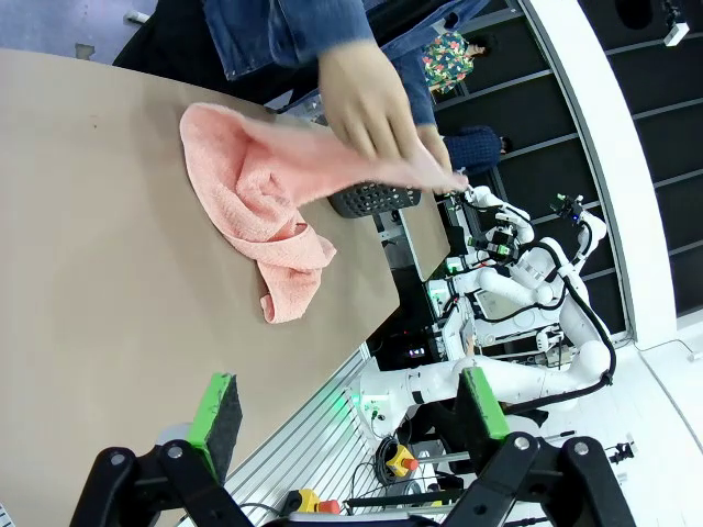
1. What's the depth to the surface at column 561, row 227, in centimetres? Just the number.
405.8
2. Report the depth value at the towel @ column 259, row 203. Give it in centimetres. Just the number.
62.9
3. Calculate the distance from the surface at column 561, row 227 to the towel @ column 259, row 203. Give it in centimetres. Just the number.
428.0
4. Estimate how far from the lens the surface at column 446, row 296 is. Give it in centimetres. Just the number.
216.1
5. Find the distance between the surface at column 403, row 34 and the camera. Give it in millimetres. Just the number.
668
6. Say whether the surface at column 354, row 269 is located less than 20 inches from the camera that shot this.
No.
